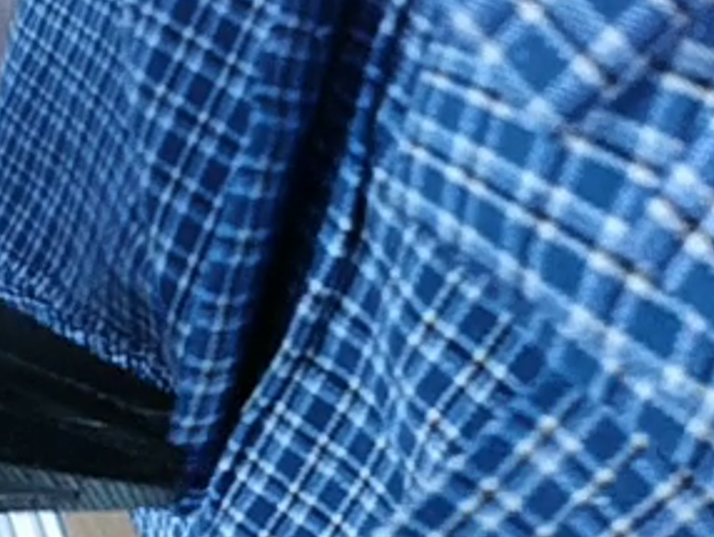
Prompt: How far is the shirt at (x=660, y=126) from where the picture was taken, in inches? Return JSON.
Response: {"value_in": 2.4}

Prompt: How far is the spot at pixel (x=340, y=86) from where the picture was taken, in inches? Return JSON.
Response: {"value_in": 4.1}

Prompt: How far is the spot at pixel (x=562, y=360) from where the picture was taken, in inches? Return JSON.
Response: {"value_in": 2.8}

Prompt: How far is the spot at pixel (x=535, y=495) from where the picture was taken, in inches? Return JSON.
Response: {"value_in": 3.1}

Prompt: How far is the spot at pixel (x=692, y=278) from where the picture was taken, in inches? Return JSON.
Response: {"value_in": 2.3}

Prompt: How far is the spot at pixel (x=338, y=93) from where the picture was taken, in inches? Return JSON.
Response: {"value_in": 4.1}

